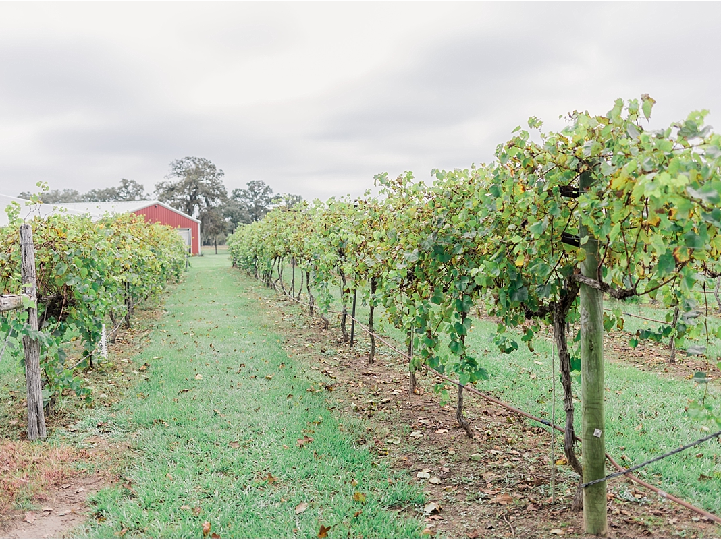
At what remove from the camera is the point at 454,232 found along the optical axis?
3.87 metres

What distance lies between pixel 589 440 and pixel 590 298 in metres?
0.85

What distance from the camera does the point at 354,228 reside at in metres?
6.50

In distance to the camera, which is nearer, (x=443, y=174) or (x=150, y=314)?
(x=443, y=174)

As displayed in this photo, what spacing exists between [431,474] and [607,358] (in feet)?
15.9

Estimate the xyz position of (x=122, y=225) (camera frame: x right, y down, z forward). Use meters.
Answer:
(-4.21, -0.79, 8.57)

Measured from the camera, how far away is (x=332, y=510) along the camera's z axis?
3408 mm

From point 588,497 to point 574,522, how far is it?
0.32 metres

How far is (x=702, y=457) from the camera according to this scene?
4.04 meters

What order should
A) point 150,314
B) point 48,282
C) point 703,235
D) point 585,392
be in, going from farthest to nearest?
point 150,314, point 48,282, point 585,392, point 703,235

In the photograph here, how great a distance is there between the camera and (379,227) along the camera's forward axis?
19.2 ft

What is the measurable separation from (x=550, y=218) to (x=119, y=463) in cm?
395

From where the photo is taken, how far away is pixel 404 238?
173 inches

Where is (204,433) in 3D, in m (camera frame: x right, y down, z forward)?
(-1.51, 1.59, 4.71)

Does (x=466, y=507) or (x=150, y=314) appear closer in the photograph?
(x=466, y=507)

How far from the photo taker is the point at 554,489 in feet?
11.7

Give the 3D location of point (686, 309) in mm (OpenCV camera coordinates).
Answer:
(1787, 219, 2701)

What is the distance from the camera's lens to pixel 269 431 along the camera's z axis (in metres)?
4.76

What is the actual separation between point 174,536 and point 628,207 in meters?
3.27

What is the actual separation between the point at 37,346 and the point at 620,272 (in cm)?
510

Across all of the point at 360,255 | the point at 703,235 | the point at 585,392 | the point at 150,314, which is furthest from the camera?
the point at 150,314

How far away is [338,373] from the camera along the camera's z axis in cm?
686

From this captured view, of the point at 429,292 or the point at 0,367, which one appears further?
the point at 0,367
